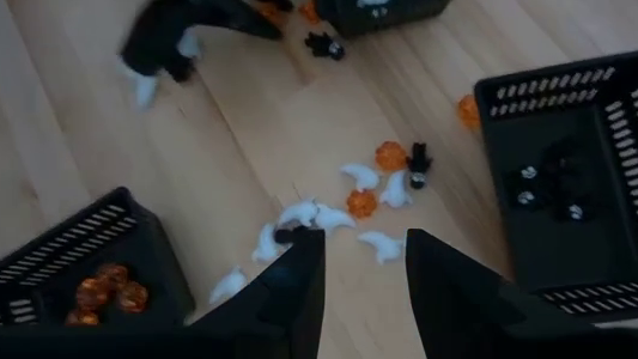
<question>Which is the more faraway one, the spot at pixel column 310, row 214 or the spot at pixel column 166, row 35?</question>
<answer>spot at pixel column 310, row 214</answer>
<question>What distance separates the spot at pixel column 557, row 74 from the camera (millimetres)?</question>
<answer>251</answer>
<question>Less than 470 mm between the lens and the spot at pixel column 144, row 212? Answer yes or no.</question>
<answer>yes</answer>
